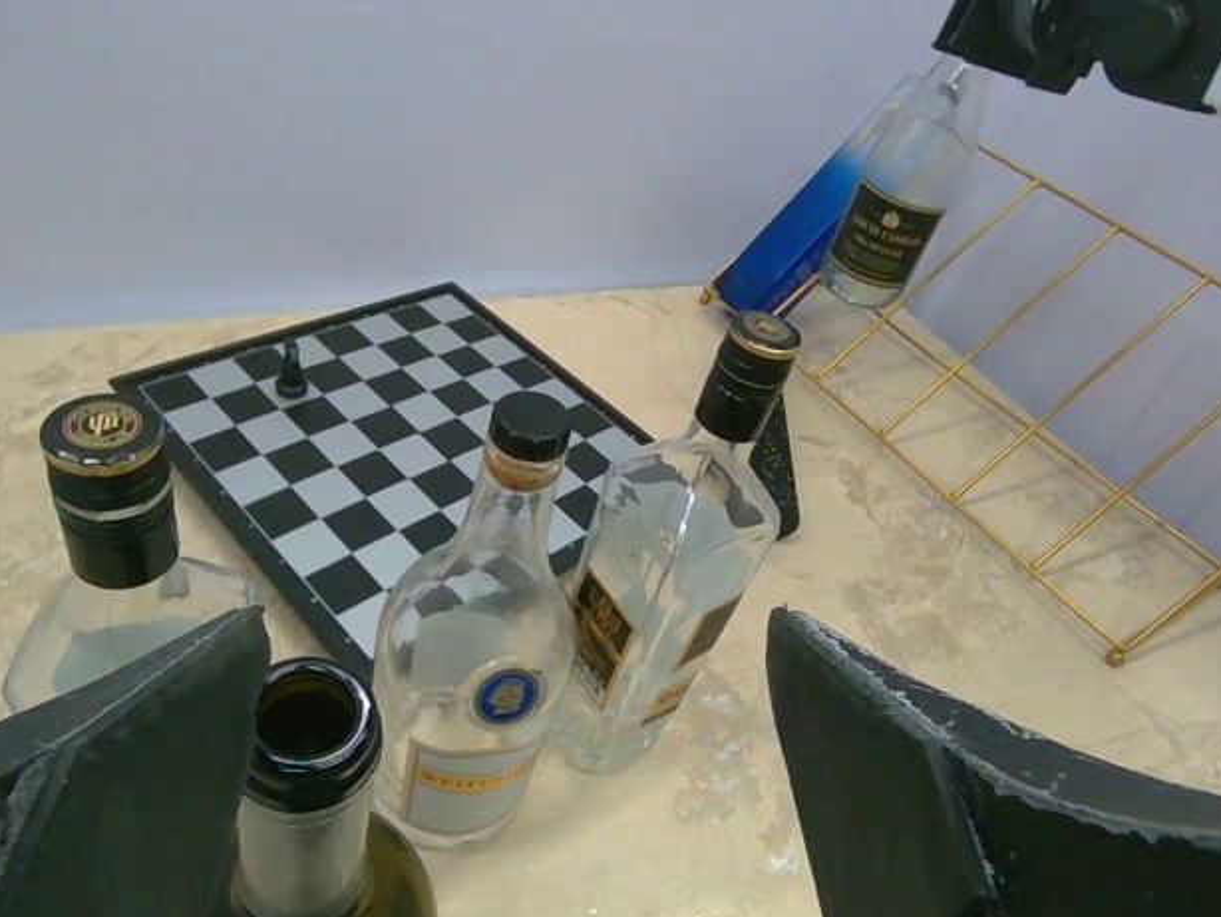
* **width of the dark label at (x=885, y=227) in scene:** 7.2 centimetres
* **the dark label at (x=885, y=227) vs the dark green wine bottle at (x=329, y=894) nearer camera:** the dark green wine bottle
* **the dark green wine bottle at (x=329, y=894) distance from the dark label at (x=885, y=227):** 66.5 centimetres
